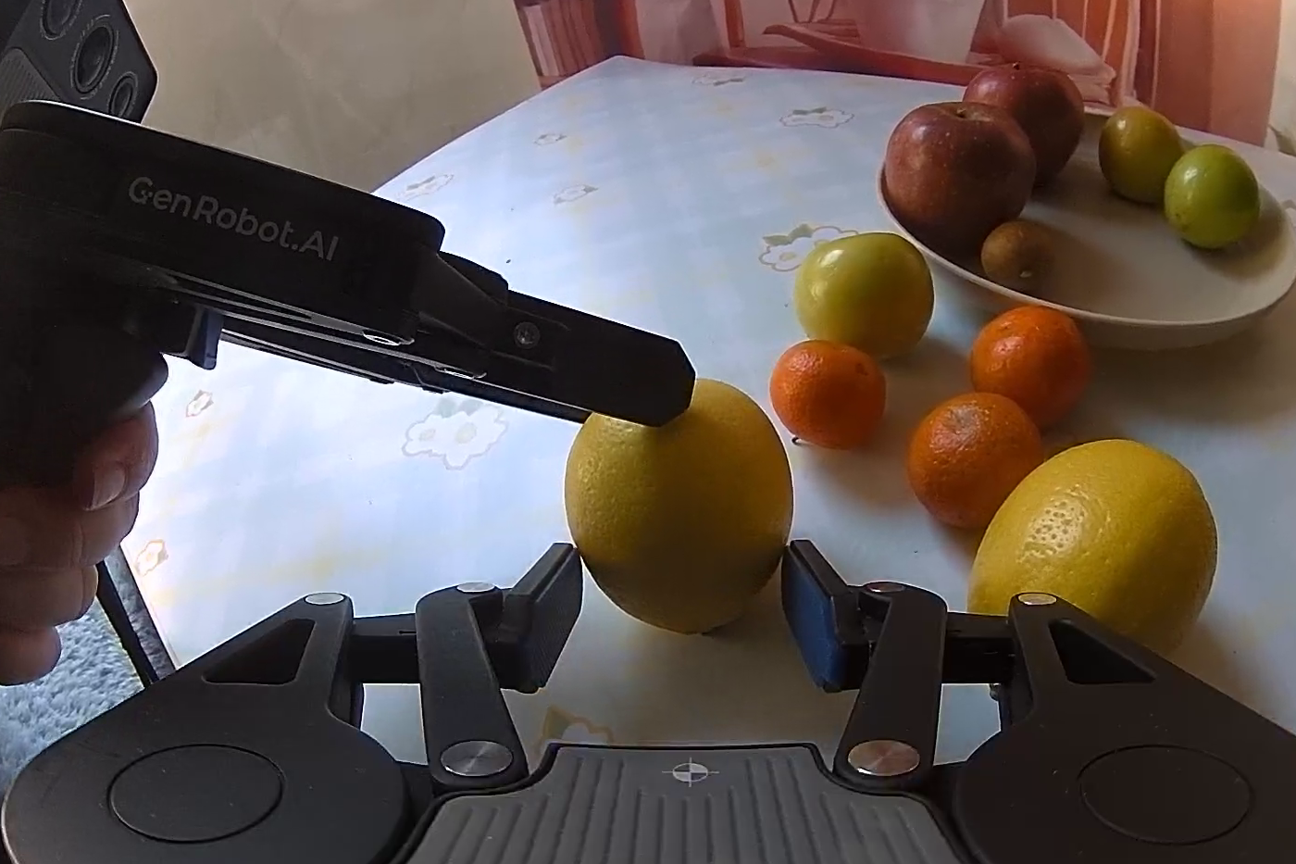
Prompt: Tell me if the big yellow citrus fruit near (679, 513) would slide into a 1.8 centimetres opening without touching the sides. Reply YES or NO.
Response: NO

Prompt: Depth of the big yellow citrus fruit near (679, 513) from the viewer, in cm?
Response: Somewhere near 12.8 centimetres.

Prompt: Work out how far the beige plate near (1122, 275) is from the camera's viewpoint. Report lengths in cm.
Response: 24.5 centimetres or so.

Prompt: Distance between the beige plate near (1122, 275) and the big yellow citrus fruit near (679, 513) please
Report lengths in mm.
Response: It comes to 230 millimetres.

